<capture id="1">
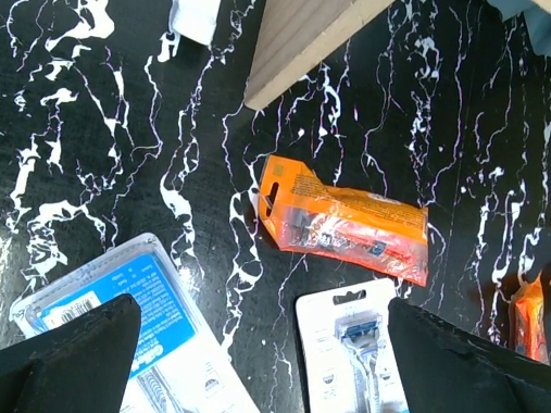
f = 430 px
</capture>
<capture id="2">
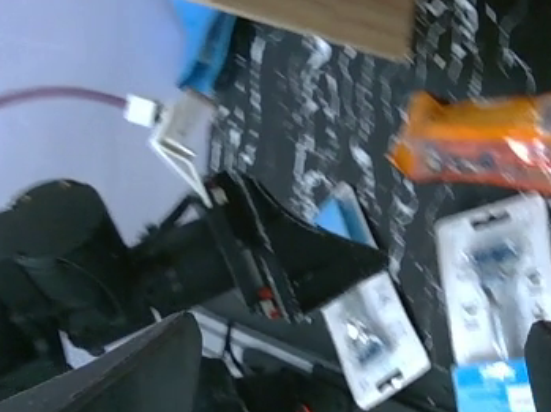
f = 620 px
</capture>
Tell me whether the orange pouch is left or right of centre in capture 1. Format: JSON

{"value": "right"}

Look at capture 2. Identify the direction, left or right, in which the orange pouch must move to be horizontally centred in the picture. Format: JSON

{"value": "left"}

